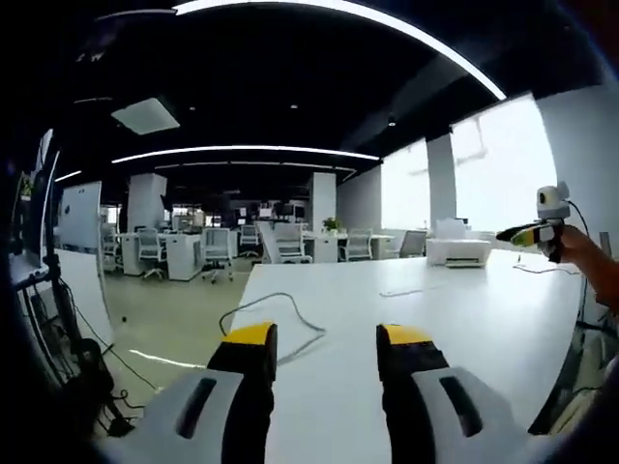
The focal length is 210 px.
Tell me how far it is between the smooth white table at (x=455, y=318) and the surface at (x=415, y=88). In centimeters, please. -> 274.5 centimeters
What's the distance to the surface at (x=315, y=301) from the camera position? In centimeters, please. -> 58.6 centimeters
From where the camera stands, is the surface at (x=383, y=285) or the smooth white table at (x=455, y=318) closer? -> The smooth white table at (x=455, y=318)
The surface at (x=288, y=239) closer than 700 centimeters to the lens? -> Yes
